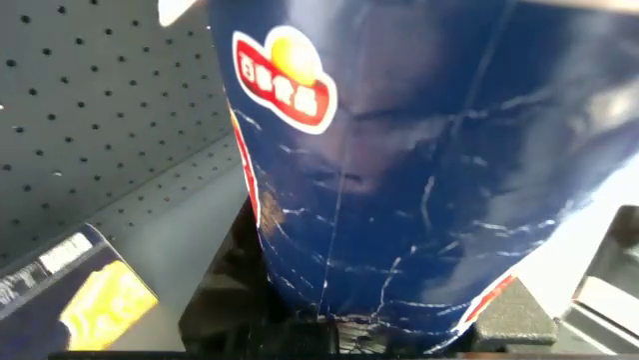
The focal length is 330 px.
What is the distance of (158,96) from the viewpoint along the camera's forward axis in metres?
0.28

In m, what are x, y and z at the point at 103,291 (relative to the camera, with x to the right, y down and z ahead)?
(-0.176, 0.086, 0.262)

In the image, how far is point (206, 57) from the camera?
11.65 inches

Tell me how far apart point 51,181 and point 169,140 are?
0.315 feet

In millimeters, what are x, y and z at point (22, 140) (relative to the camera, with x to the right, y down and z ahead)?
(-209, -30, 228)

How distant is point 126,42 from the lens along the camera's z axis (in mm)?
243

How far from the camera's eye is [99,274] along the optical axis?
0.26 m

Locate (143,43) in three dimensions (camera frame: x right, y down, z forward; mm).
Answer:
(-138, -107, 251)

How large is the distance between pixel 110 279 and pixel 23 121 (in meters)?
0.13

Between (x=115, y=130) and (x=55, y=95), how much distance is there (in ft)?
0.16

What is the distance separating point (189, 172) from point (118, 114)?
98 millimetres

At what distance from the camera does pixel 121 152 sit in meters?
0.29

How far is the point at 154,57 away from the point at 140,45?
1.3cm

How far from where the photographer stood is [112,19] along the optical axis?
0.751 ft

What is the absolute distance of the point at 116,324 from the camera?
27.1 cm

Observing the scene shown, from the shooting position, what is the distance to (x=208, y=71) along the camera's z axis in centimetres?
30.5

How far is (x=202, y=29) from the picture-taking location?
0.28 meters

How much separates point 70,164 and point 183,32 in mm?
138
